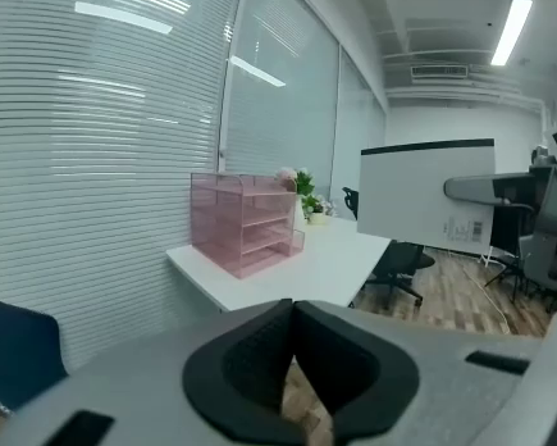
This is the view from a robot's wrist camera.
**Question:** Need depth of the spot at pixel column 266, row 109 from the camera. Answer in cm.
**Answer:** It's roughly 92.0 cm from the lens.

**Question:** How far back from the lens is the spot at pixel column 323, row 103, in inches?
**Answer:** Depth: 52.5 in.

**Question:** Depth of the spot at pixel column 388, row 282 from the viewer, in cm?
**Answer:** It's roughly 174.6 cm from the lens.

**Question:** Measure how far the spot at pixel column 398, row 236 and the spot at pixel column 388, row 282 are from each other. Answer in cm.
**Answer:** About 186.2 cm, straight-line.

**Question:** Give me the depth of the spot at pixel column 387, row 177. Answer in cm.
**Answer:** Roughly 25.1 cm.

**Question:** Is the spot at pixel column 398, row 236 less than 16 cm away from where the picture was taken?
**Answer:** Nope.

